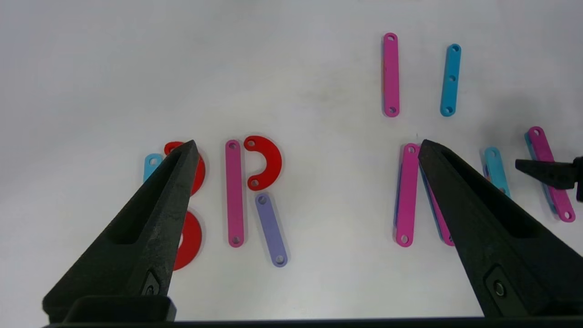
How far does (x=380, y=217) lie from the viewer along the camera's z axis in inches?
14.23

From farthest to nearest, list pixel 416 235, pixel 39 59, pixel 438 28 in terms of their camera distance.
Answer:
pixel 438 28, pixel 39 59, pixel 416 235

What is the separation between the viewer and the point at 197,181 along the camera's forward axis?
0.354 m

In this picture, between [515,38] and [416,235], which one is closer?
[416,235]

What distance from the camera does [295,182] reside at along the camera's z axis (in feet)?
1.199

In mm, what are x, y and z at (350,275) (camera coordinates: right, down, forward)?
(72, 132, 340)

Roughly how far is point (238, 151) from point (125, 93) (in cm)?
17.1

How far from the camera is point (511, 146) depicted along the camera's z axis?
40.1 cm

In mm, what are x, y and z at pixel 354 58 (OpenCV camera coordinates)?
(95, -149, 422)

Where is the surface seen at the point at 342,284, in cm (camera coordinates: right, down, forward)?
(6.2, 14.1, 33.7)

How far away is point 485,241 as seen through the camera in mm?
83

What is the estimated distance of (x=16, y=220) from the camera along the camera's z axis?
33.0 centimetres

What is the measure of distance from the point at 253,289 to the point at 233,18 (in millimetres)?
366

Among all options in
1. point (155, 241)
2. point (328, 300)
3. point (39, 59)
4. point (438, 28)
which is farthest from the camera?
point (438, 28)

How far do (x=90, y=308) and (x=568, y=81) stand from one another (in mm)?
616

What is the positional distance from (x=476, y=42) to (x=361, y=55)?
0.608ft

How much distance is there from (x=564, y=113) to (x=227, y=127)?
0.482m

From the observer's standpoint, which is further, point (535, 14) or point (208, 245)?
point (535, 14)

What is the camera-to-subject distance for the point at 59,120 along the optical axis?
364 mm

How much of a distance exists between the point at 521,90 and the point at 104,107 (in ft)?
1.911

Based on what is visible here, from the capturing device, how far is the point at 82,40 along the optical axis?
39.7 cm

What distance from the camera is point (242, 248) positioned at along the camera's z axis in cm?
34.0

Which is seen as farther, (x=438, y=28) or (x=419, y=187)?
(x=438, y=28)
